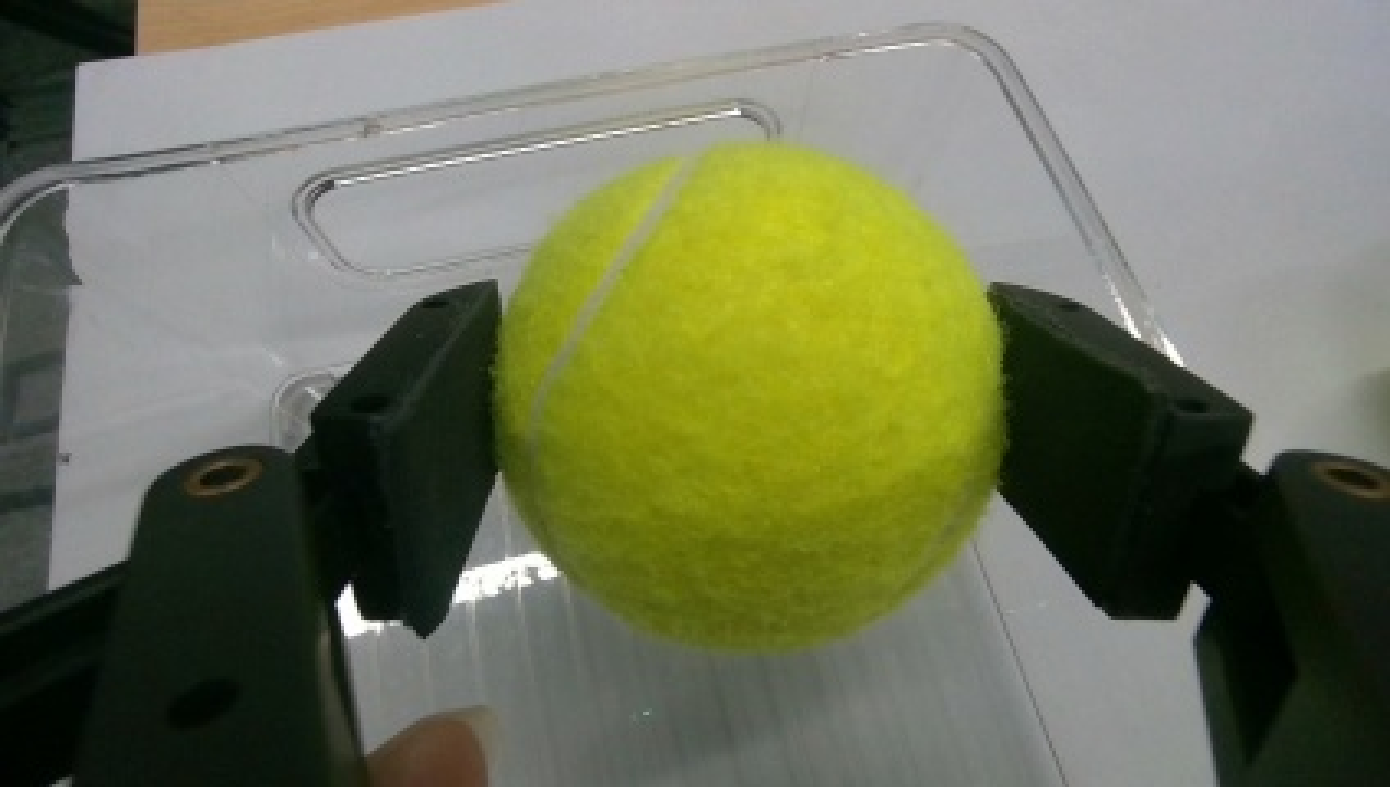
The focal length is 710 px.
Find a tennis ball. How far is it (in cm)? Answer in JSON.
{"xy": [749, 401], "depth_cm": 7.9}
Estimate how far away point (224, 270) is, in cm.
13.6
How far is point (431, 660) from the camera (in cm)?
14.9
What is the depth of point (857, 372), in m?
0.080
